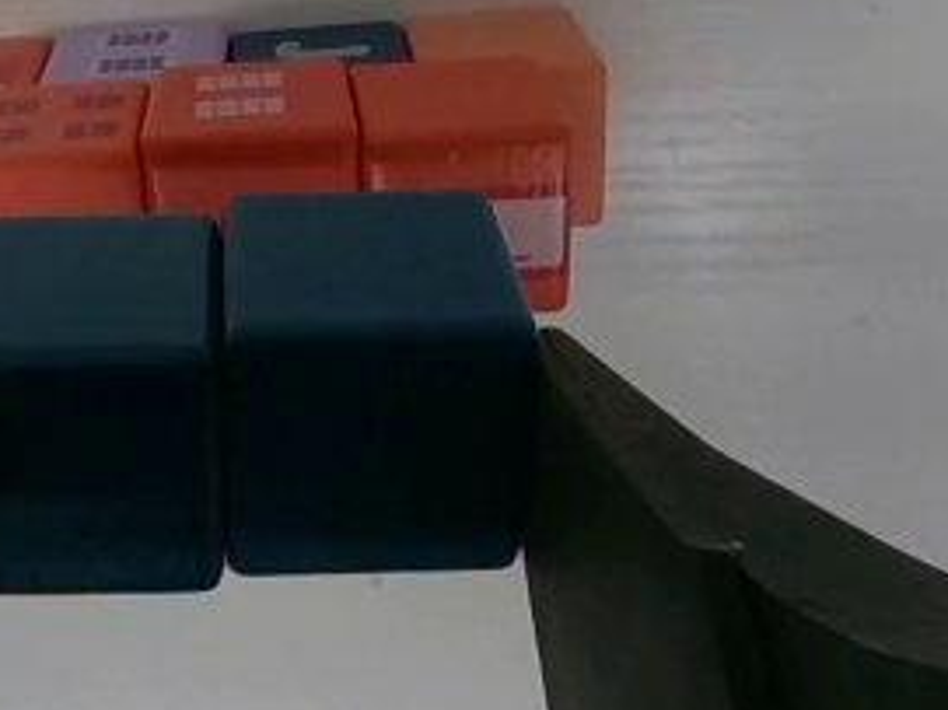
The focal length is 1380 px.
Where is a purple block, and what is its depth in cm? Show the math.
Location: (103, 50)
Edge pixels: (53, 54), (224, 46)
Span in pixels = √((224 - 53)² + (54 - 46)²) = 171 px
Real span ≈ 2.9 cm
Depth = focal length × real span / span in pixels = 1380 × 2.9 / 171 = 23.4 cm
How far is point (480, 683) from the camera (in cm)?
30.8
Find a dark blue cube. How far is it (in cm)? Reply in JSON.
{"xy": [57, 368], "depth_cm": 12.8}
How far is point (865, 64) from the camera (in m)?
0.248
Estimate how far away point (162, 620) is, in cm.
29.7
